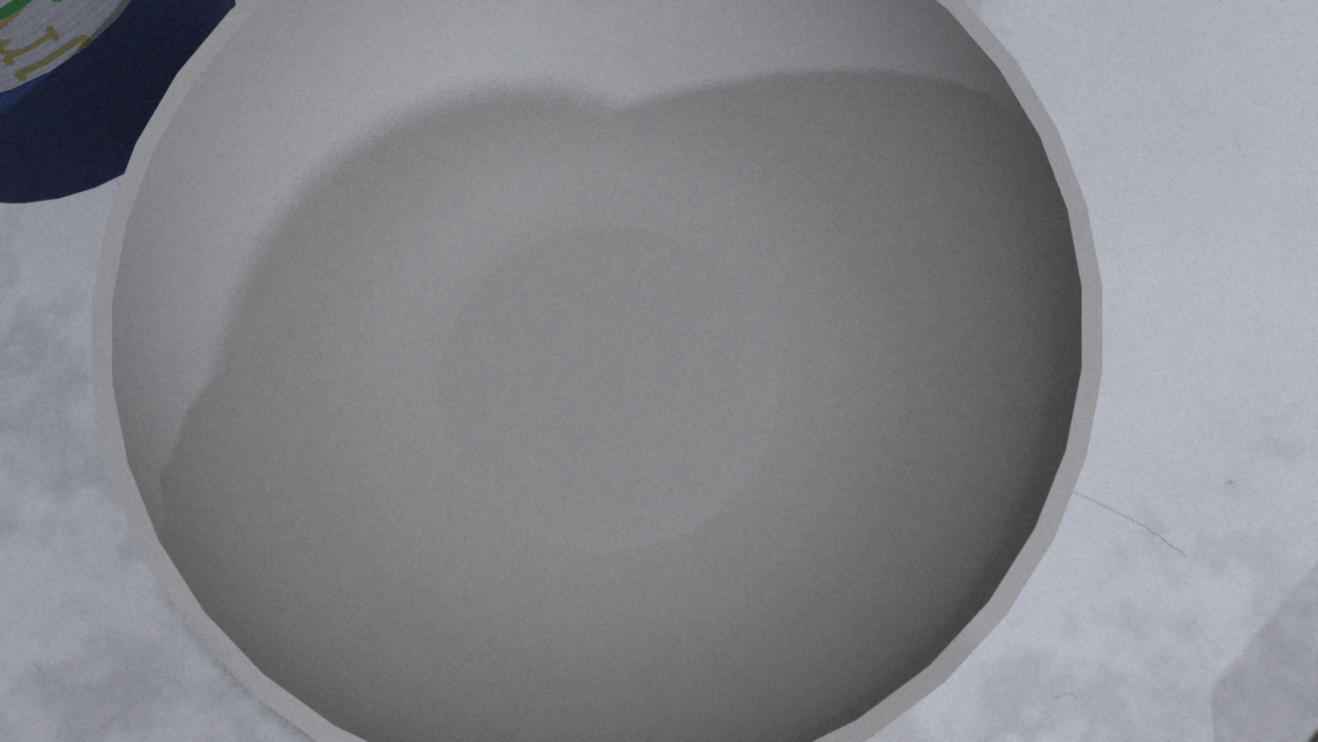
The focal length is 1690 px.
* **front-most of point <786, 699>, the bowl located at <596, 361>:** Point <786, 699>.
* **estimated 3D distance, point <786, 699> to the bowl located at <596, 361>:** 7.1 centimeters.
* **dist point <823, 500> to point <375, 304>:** 8.4 centimeters.
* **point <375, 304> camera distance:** 29.3 centimeters.
